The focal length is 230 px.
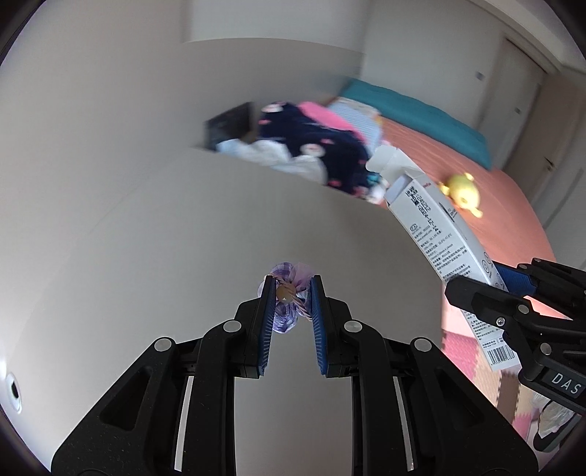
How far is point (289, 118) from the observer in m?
0.491

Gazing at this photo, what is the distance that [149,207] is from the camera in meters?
0.275

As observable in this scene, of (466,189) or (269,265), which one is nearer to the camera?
(269,265)

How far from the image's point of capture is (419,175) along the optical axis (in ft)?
0.345

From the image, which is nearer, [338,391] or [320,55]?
[338,391]

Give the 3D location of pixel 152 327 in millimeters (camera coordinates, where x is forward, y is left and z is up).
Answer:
(176, 138, -91)

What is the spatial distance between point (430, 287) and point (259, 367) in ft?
0.847

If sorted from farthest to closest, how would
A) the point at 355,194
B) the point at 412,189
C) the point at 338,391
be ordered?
the point at 355,194, the point at 338,391, the point at 412,189

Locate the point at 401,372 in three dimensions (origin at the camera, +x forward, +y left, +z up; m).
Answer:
(0.059, -0.036, -0.046)

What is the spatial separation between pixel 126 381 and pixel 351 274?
0.767 feet

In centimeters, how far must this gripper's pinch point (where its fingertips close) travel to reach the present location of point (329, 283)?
11.4

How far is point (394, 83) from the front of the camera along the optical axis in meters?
1.964

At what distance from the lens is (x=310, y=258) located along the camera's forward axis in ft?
0.833

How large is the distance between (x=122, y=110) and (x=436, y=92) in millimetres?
2860

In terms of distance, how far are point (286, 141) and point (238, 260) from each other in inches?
13.97

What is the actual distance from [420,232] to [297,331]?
0.472 ft

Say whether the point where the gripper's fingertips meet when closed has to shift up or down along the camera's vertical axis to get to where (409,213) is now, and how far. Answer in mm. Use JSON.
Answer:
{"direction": "up", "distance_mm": 46}

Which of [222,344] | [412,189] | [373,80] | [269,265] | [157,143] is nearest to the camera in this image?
[222,344]

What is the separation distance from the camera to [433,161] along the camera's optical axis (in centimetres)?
110.0

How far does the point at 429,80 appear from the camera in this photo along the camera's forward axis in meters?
1.757

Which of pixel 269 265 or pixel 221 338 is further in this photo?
pixel 269 265

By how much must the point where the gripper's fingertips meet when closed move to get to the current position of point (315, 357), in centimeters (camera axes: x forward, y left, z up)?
(5.3, -1.9, -7.7)

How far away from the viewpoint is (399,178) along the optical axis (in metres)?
0.109

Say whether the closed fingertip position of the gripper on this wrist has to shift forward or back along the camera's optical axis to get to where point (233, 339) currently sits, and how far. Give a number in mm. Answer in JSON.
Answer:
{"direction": "back", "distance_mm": 61}

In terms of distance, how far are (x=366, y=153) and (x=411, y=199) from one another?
1.461 ft

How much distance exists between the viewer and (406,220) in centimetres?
11.3

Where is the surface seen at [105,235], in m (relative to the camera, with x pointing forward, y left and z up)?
(0.232, 0.260, -0.002)
